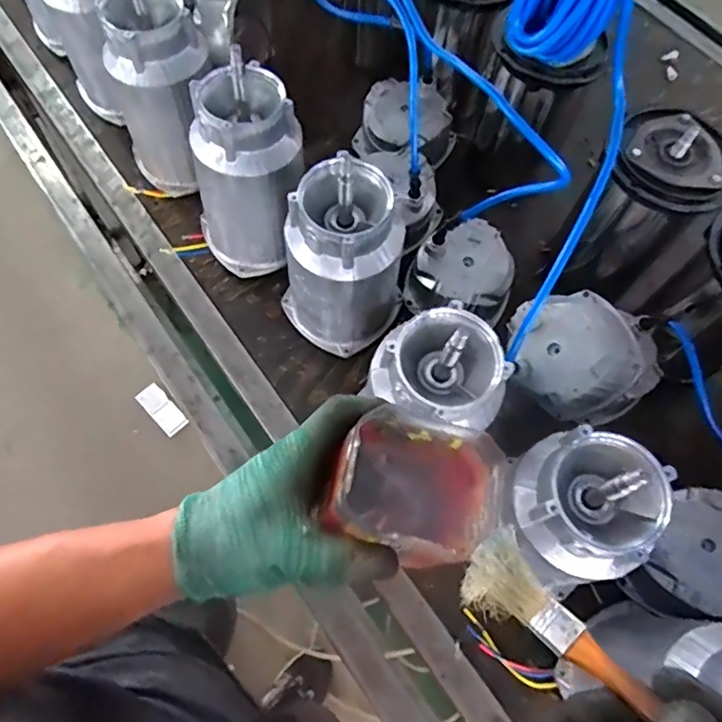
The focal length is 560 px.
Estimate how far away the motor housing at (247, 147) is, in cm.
65.3
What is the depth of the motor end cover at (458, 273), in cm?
69.7
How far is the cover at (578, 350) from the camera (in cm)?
61.7
